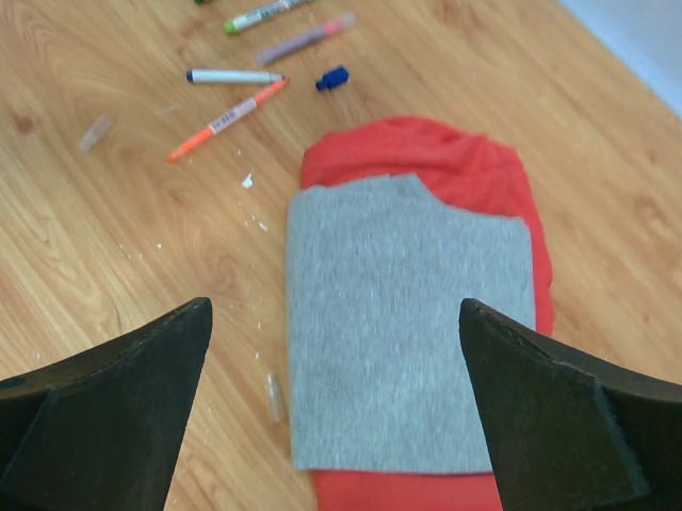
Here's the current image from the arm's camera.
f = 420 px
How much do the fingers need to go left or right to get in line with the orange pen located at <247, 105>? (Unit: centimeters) 7.2 cm left.
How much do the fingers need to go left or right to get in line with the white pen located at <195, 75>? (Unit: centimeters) 11.7 cm left.
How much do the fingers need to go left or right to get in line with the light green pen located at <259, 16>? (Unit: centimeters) 6.9 cm left.
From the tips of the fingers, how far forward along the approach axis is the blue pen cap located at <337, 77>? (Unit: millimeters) 294 mm.
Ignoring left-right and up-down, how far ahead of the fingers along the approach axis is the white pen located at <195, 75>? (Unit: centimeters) 26.6 cm.
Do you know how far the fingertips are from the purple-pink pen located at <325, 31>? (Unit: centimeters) 35.4 cm.
